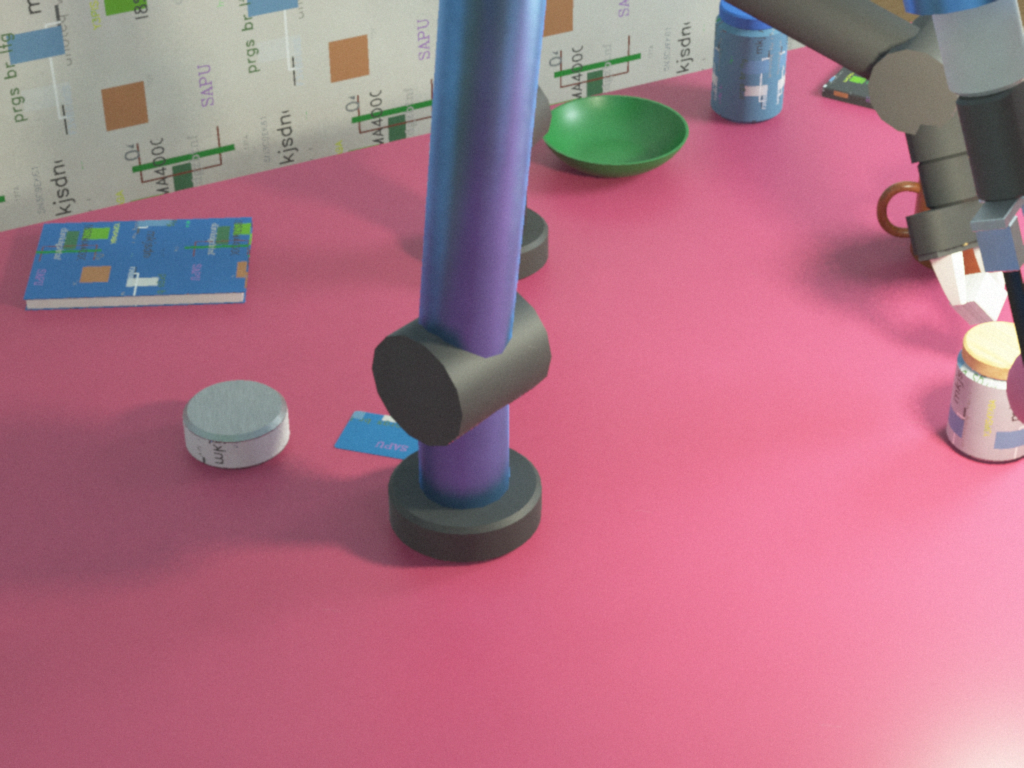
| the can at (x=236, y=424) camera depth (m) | 1.60 |
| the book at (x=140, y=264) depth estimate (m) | 1.85 |
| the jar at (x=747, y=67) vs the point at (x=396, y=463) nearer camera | point at (x=396, y=463) |
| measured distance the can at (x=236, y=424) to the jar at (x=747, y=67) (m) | 0.74 |
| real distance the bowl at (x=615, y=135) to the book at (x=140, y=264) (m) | 0.52 |
